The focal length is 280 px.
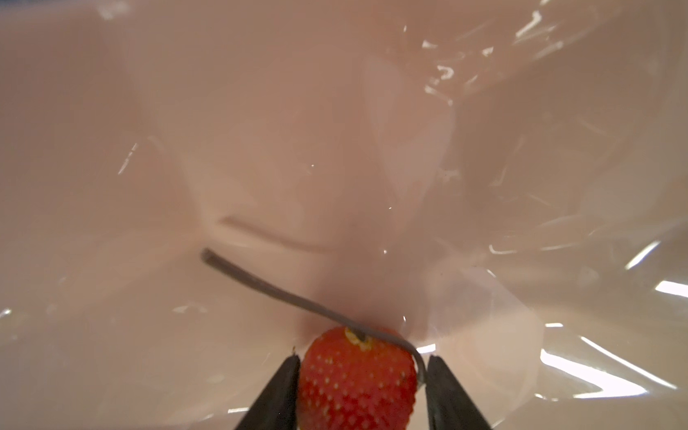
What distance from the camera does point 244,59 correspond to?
0.221 ft

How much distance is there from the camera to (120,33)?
0.069 meters

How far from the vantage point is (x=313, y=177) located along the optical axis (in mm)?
78

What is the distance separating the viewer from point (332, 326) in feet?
0.336

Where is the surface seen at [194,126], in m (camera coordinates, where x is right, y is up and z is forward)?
(-0.038, 0.021, 0.073)

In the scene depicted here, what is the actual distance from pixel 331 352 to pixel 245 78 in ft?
0.256

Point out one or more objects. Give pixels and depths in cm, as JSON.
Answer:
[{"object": "peach bowl", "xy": [263, 149], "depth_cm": 7.5}, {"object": "red strawberry", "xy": [356, 395], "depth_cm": 8.3}]

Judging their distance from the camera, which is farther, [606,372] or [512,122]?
[606,372]

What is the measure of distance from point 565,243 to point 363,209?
0.063 m

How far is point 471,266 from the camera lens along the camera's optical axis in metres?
0.088

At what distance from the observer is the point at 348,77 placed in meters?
0.066

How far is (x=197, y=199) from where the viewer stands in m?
0.080

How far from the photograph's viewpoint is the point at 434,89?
0.216ft

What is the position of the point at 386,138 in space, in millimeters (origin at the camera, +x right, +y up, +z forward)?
(11, 19, 72)

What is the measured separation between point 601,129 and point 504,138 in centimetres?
2.3

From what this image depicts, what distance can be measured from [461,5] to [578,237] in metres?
0.070
